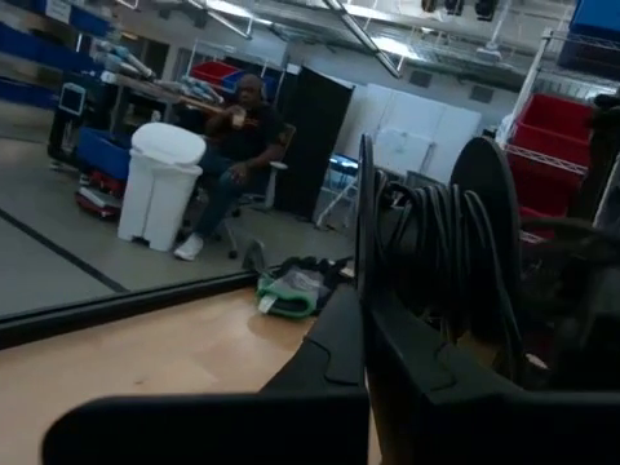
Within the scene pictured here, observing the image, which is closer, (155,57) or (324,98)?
(324,98)

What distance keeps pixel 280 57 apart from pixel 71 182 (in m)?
2.880

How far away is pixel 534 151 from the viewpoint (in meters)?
1.637

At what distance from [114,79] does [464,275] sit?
3858mm

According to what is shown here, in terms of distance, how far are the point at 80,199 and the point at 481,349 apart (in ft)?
11.433

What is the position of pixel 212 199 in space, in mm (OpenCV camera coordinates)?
(-678, -230, 2963)

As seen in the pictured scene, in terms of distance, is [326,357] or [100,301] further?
[100,301]

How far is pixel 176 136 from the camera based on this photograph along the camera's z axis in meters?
2.677

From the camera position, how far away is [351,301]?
95 mm

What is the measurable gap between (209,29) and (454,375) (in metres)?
5.833

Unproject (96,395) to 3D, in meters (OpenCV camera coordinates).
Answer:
(-0.160, 0.122, 0.317)

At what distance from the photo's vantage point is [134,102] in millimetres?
3533

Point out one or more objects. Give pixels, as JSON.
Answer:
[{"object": "cable spool", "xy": [488, 220]}, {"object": "wire", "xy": [430, 246]}]

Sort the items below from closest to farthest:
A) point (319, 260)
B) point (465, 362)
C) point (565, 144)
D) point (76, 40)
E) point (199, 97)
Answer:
1. point (465, 362)
2. point (319, 260)
3. point (565, 144)
4. point (199, 97)
5. point (76, 40)

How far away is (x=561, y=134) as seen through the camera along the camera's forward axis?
5.186 feet

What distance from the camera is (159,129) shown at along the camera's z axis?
2.662 metres

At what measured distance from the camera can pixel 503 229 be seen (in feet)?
0.373

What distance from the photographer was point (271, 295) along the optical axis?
21.71 inches
